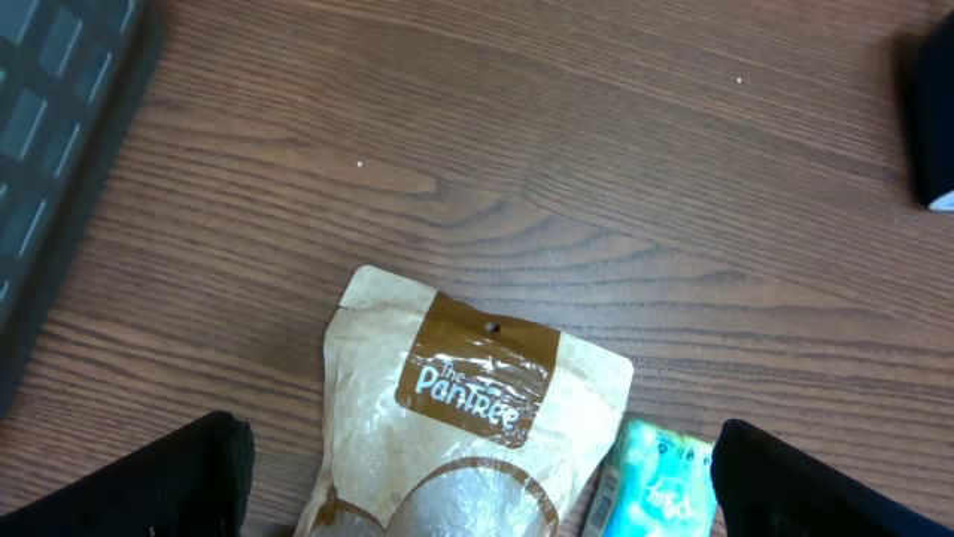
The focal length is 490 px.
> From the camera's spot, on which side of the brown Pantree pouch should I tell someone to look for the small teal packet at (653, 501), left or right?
right
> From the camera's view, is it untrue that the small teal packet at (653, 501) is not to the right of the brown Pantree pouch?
yes
